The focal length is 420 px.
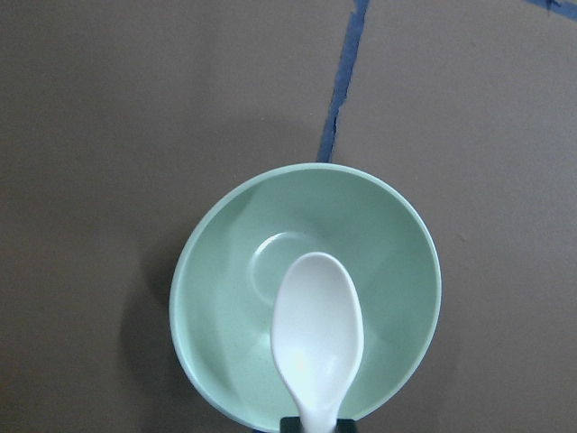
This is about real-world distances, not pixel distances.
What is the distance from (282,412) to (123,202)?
0.14 metres

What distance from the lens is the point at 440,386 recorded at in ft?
0.96

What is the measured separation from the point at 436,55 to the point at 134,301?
0.24m

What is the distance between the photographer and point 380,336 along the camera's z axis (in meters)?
0.24

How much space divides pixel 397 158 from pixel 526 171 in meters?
0.10

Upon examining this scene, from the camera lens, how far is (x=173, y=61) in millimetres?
229

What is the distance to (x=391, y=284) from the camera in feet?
0.78

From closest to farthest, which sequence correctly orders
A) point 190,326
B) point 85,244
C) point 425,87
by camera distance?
point 190,326 → point 85,244 → point 425,87

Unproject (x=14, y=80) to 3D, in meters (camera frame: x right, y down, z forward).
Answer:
(-0.140, -0.071, 0.213)

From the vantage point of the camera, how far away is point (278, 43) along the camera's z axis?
0.24 metres

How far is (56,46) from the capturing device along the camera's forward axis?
0.708ft

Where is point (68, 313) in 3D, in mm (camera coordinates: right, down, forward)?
(-122, 52, 232)

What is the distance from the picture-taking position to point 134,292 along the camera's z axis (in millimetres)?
239

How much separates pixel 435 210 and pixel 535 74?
0.11 meters

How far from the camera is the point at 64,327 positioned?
23.2 cm

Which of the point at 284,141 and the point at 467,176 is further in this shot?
the point at 467,176

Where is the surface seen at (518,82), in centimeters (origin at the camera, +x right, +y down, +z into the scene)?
(15.3, -9.1, 27.8)

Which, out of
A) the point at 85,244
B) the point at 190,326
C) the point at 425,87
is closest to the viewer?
the point at 190,326

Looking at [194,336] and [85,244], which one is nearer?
[194,336]

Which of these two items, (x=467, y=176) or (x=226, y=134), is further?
(x=467, y=176)

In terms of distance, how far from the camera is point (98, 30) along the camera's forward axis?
0.22 metres

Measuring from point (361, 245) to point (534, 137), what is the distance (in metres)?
0.15

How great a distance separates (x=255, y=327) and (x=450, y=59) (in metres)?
0.20
